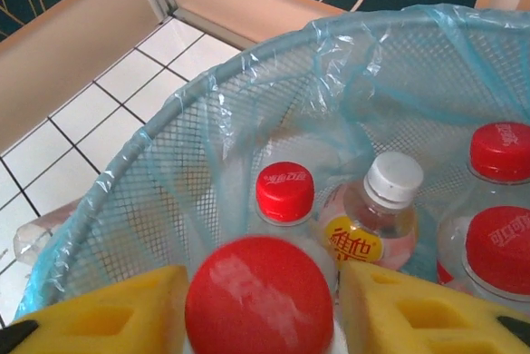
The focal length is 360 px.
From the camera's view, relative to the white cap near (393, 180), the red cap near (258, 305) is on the left.
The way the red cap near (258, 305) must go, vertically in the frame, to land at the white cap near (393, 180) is up.
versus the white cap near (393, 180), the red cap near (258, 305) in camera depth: closer
